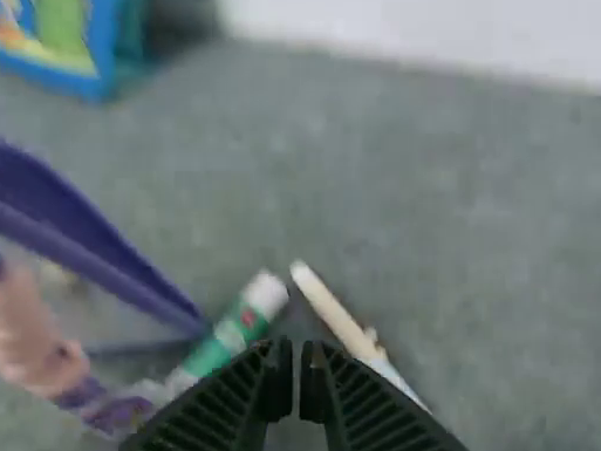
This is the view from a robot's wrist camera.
depth reading for pixel (x=382, y=47) (cm): 47
estimated depth of pixel (x=217, y=73) (cm): 50
pixel (x=319, y=43) camera distance (cm): 50
the tube at (x=232, y=329) depth (from camera) (cm): 28
the pen at (x=330, y=309) distance to camera (cm): 28
distance camera to pixel (x=429, y=434) (cm): 9
